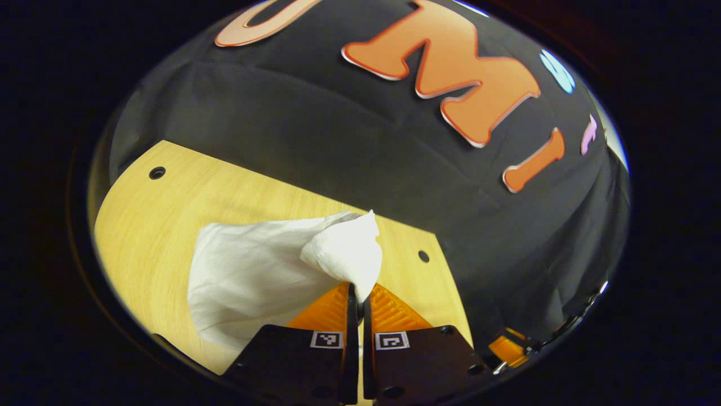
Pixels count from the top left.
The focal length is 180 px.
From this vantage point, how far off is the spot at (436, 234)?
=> 70.5 centimetres
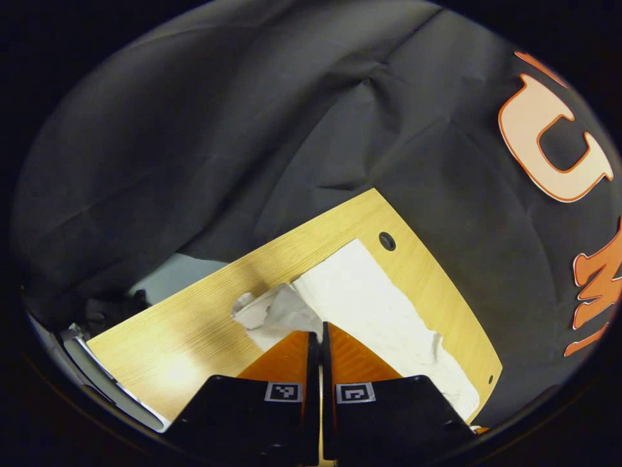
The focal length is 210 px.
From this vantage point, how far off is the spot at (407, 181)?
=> 49.2 centimetres
